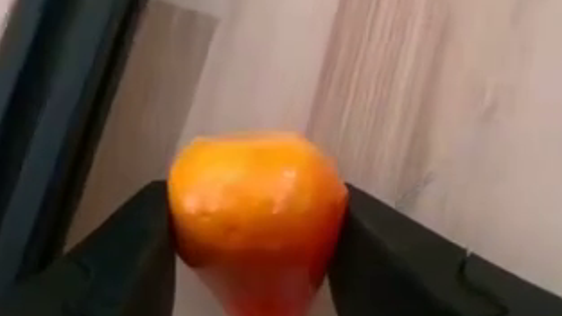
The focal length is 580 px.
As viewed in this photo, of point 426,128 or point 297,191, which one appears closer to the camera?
point 297,191

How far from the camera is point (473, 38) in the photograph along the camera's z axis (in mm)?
121

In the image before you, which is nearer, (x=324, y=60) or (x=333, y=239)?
(x=333, y=239)

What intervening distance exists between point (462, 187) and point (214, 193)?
5.6 cm

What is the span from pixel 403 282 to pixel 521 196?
0.053 metres

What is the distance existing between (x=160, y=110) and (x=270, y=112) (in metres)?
0.022

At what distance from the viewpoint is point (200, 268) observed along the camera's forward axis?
0.295ft

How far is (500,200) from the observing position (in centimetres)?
11.9

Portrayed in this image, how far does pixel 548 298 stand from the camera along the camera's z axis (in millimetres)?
70

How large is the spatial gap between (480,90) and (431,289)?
0.202ft

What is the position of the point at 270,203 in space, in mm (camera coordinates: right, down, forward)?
(-2, 6, 84)

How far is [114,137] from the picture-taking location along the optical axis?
0.115 m

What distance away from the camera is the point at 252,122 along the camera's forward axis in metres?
0.117

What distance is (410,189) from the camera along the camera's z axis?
11.8 cm

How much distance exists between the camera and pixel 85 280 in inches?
2.63

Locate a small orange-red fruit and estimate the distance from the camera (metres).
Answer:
(259,219), 0.084 metres

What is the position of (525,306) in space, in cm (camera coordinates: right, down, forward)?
(2.6, 1.6, 6.8)
